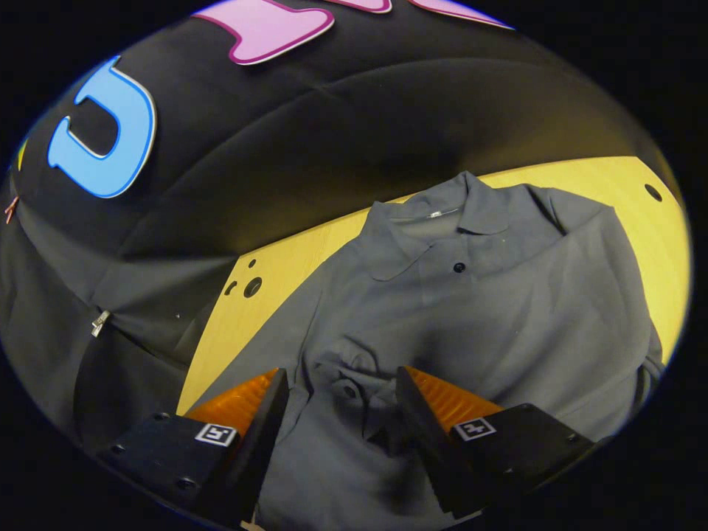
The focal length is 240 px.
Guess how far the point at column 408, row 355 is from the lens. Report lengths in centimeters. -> 20.9 cm
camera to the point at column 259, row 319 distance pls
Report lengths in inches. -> 14.7 in
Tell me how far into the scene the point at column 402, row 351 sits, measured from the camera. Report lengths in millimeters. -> 214 mm
